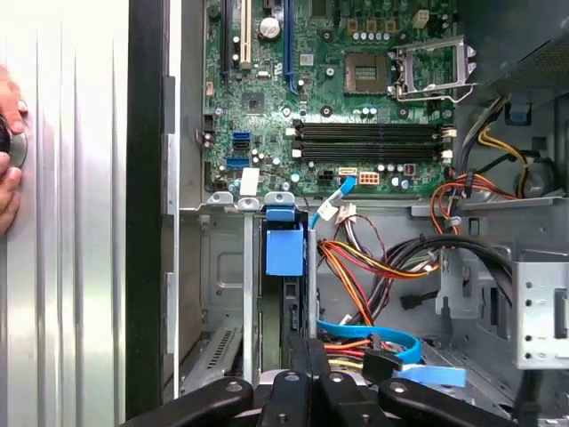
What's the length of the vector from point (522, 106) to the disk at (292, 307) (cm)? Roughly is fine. 32
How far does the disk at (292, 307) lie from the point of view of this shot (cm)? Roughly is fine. 21
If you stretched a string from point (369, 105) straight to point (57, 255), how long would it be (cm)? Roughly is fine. 35
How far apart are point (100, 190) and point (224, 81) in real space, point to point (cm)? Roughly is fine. 17
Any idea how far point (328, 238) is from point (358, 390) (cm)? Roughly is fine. 25
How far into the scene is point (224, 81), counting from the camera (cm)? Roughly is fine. 34
